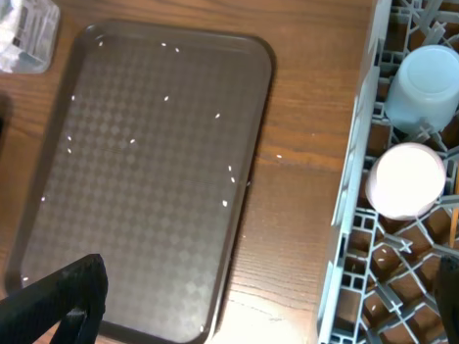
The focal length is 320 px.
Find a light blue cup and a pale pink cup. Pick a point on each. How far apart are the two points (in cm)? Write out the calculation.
Light blue cup: pixel (426, 84), depth ≈ 28.2 cm
Pale pink cup: pixel (407, 179), depth ≈ 27.4 cm
Gap across the image ≈ 8.7 cm
Depth gap = 28.2 − 27.4 = 0.8 cm
Distance = √(gap across the image² + depth gap²) = √(8.7² + 0.8²) = 8.7 cm
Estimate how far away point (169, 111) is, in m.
0.43
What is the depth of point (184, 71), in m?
0.44
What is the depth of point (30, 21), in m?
0.43
